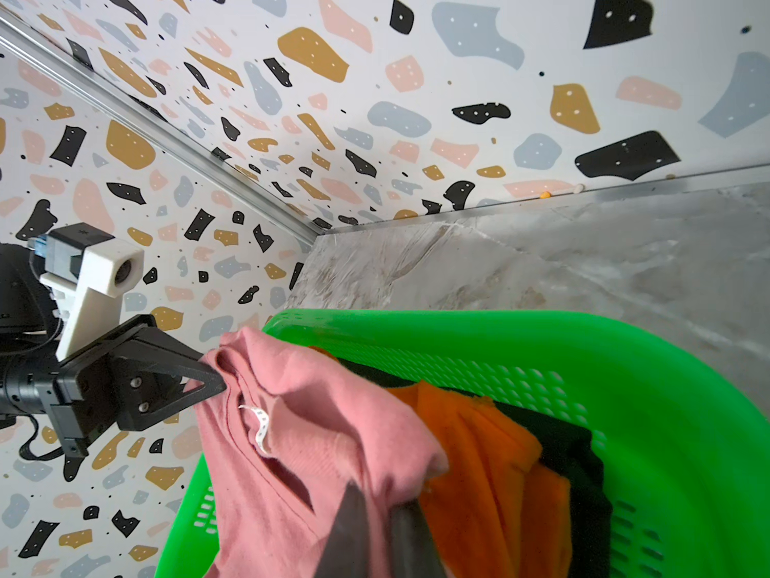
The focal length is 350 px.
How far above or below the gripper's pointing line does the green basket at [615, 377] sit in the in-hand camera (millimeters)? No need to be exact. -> up: 21 mm
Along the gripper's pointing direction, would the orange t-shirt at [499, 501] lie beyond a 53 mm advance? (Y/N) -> N
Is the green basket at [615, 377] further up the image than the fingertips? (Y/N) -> Y
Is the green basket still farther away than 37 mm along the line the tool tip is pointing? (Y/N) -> N
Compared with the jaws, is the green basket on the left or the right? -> right
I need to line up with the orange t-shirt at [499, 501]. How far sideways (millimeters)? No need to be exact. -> right: 48 mm
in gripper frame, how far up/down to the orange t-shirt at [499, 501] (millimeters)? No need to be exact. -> down: 42 mm
